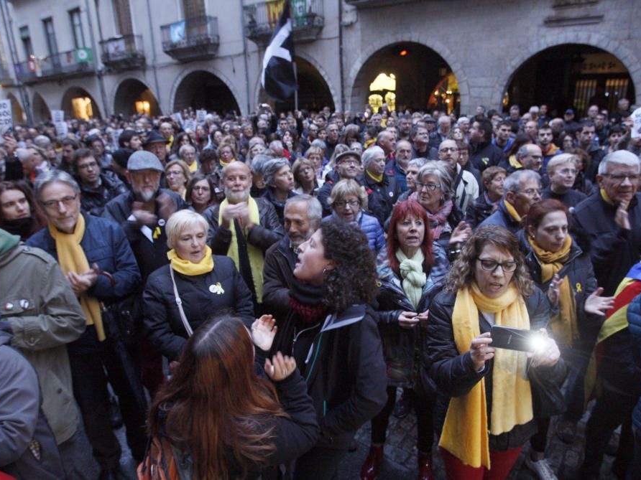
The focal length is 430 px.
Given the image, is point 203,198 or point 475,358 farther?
point 203,198

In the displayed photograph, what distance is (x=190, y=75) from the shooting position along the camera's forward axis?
841 inches

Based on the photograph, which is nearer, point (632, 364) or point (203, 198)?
point (632, 364)

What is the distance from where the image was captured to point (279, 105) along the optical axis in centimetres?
2176

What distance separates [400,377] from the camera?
2795 millimetres

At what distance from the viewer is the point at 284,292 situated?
2.55 metres

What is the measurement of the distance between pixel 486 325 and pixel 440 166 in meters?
1.78

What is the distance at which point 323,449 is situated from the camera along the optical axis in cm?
209

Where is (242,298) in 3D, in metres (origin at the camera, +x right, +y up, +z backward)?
(-0.51, -0.38, -2.79)

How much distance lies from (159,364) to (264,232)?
4.47 feet

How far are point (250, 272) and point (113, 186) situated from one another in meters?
2.50

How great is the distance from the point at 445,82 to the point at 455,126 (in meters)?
11.5

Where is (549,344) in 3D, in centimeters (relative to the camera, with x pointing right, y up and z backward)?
(103, -47, -192)

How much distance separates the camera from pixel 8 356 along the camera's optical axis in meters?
1.62

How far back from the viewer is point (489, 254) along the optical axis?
2.11 m

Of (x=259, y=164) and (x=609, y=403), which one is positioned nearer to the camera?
(x=609, y=403)

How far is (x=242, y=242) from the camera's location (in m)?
3.35

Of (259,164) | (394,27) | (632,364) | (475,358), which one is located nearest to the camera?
(475,358)

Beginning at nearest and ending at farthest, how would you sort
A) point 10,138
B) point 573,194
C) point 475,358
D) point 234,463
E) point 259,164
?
point 234,463
point 475,358
point 573,194
point 259,164
point 10,138

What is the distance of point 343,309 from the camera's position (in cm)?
192

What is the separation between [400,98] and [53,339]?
17.6 m

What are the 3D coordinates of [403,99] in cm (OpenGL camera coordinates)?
(351, 596, -1801)

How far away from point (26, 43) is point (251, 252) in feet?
110
